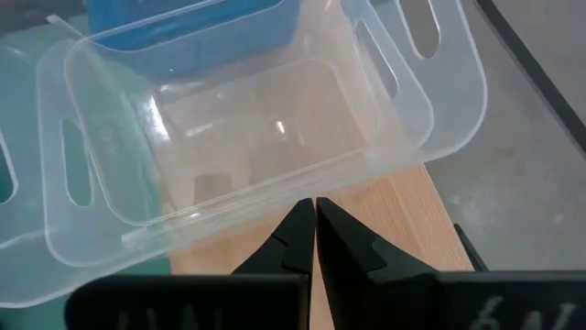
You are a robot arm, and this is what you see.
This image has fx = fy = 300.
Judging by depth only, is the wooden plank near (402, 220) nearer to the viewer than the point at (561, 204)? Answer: Yes
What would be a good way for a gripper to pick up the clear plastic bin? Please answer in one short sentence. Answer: Grasp it by the rim or a handle cutout and lift gently so the thin plastic doesn't bend.
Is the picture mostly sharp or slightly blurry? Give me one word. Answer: Blurry
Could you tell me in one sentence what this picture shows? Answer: A black gripper points toward translucent plastic bins with handle cutouts, with blue and green items and a wooden surface around them and a grey floor at the side.
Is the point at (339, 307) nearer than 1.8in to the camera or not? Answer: No
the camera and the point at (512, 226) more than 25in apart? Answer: Yes
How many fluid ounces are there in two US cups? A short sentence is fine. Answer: Two US cups hold 16 US fluid ounces.
